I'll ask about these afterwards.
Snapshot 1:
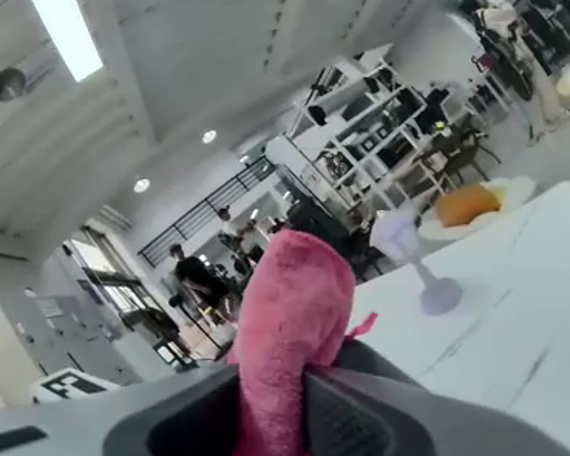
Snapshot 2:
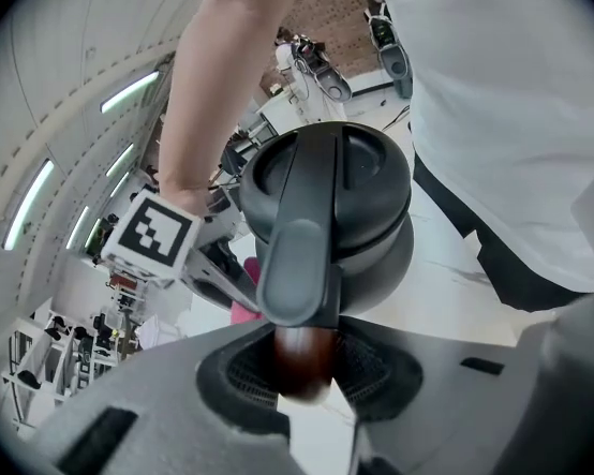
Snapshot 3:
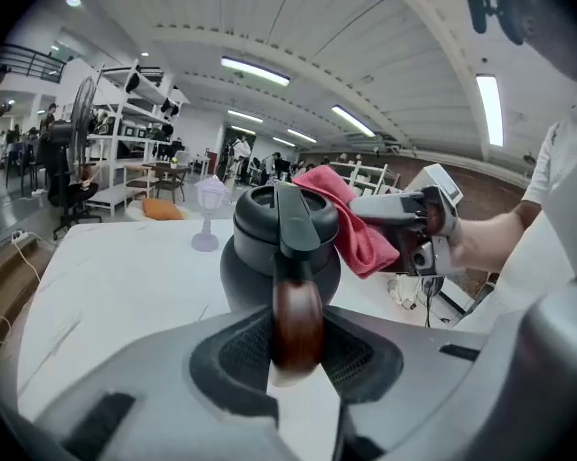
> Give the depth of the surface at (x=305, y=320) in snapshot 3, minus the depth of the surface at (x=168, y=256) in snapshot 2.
-0.04 m.
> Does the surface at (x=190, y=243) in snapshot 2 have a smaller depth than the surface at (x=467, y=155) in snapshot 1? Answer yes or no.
Yes.
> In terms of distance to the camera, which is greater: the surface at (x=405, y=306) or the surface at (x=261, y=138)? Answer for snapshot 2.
The surface at (x=261, y=138).
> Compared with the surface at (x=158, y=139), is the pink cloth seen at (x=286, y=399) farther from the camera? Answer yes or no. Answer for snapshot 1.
No.
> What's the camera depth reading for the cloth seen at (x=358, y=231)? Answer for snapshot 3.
0.15 m.
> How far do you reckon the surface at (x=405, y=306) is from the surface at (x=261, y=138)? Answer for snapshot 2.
3.82 m.
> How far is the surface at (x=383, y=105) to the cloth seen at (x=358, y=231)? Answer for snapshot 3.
3.65 m.
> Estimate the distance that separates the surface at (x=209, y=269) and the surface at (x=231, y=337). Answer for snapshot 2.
0.11 m.
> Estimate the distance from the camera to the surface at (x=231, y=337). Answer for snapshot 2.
0.07 m.
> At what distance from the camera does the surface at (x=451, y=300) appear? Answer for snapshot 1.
0.32 m.
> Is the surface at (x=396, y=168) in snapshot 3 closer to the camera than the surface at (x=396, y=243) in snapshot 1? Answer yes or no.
No.
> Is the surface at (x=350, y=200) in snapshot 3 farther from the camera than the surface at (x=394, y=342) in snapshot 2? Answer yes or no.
Yes.
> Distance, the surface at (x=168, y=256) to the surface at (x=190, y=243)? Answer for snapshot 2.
0.02 m.
